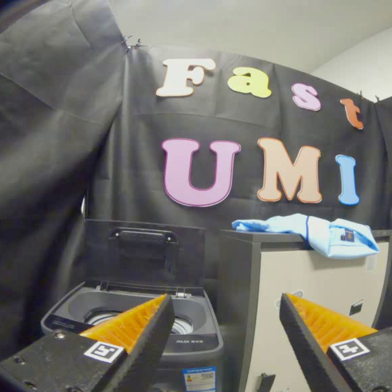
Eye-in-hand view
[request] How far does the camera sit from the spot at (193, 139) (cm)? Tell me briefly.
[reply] About 87.4 cm from the camera.
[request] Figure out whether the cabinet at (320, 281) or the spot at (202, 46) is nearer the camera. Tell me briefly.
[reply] The cabinet at (320, 281), it seems.
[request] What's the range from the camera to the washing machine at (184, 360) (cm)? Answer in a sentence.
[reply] Its depth is about 29.5 cm.
